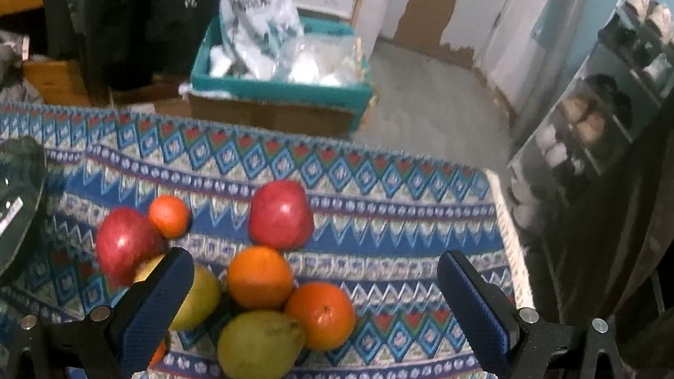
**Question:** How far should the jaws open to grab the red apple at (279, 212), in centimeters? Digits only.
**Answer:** 5.9

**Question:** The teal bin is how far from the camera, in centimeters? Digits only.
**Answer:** 55.0

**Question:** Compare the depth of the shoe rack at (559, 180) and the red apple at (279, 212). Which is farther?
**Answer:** shoe rack

